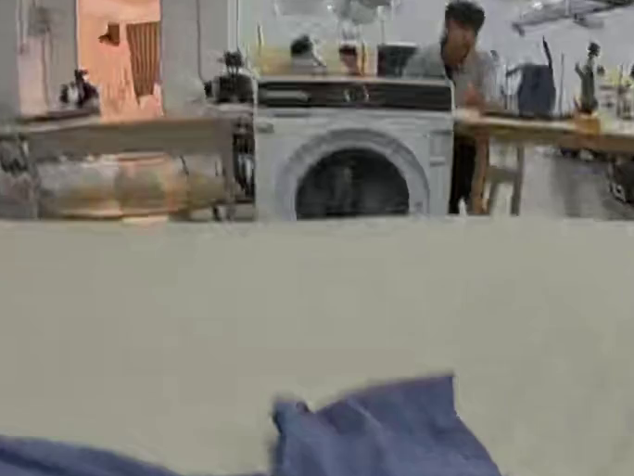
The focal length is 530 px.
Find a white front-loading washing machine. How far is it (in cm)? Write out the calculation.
Position in the image: (342, 147)
Opposite edges: (255, 147), (451, 147)
Size in the image = 451 − 255 = 196 px
Real size ≈ 57.8 cm
Distance from the camera = focal length × real size ÷ size in the image = 530 × 57.8 ÷ 196 = 156.3 cm
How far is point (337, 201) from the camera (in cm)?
159.5
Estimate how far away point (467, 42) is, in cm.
233.3
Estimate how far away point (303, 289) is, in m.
0.706
